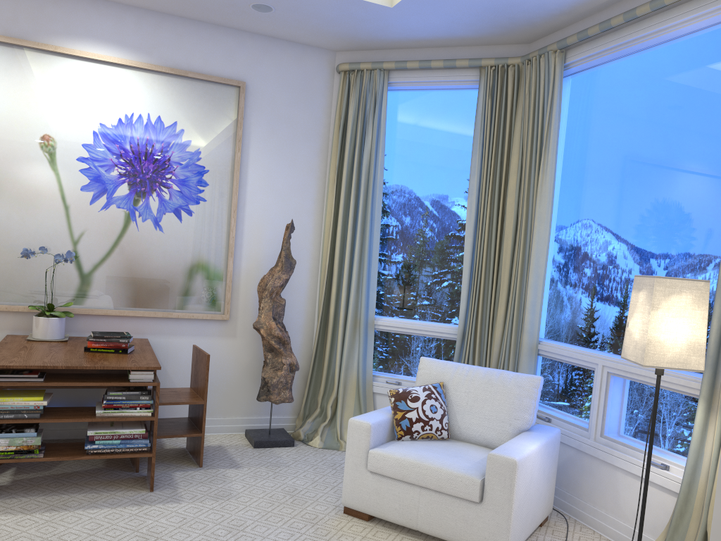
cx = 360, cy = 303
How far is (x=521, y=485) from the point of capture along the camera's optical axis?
250cm

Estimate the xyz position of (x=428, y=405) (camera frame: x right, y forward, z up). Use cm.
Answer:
(32, 296, -48)

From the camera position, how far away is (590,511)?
2.98 m

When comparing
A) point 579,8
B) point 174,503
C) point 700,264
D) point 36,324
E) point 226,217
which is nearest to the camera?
point 700,264

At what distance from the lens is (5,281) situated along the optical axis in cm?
343

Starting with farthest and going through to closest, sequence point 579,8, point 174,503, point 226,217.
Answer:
point 226,217
point 579,8
point 174,503

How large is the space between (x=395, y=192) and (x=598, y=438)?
76.0 inches

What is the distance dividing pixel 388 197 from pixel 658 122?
1677mm

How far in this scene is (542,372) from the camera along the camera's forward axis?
338 centimetres

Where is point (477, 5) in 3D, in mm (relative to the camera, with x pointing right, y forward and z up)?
(591, 3142, 1504)

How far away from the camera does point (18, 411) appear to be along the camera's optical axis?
272 cm

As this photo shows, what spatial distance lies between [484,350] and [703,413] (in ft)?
4.76

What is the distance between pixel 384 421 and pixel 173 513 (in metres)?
1.02

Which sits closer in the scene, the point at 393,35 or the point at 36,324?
the point at 36,324

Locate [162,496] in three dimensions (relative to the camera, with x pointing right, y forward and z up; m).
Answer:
(-0.92, 2.90, -0.90)

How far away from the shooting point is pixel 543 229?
3355mm

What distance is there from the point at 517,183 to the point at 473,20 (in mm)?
906

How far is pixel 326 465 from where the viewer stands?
354 centimetres

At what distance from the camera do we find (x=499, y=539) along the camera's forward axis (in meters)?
2.47

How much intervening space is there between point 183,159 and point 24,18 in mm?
1070

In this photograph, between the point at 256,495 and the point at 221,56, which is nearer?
the point at 256,495

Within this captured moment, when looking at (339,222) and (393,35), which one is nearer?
(393,35)

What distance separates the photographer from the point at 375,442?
2829 millimetres
